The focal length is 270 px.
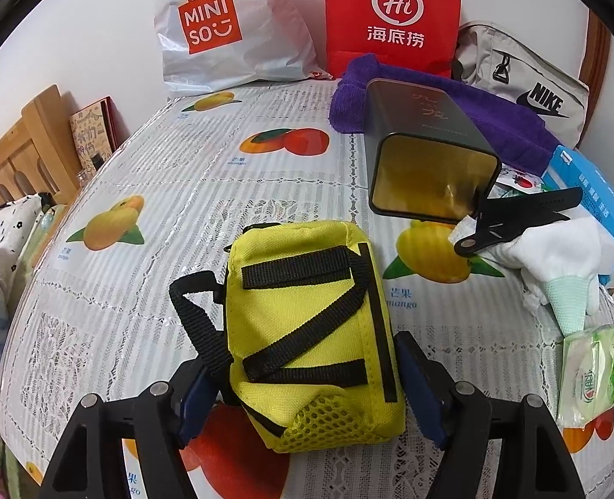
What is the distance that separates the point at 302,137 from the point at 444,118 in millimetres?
137

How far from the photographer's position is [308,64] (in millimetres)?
362

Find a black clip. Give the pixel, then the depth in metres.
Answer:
[519, 217], 0.141 metres

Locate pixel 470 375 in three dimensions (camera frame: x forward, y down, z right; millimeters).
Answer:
(103, 62, 82)

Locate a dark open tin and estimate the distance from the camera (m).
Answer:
(428, 157), 0.133 m

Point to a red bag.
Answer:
(394, 15)

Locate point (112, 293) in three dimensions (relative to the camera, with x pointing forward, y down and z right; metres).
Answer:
(0.135, 0.026, -0.126)

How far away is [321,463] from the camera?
0.275 ft

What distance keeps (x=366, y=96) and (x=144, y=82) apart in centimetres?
58.3

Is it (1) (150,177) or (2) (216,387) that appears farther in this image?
(1) (150,177)

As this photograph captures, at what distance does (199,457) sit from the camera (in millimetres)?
83

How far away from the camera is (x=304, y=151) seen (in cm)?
22.3

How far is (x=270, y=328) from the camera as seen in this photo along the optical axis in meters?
0.11

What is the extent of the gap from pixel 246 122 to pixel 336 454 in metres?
0.31

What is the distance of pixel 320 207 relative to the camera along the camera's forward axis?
0.18 meters

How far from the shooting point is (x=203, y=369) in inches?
3.24

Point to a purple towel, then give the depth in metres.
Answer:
(482, 110), 0.328 metres

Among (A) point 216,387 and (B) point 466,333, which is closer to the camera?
(A) point 216,387

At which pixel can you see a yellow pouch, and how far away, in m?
(312, 312), 0.112 m

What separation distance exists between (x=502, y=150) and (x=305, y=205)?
0.23m

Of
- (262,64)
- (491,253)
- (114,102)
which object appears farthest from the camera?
(114,102)

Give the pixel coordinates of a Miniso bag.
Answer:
(226, 32)

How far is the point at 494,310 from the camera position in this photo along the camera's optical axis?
124 mm
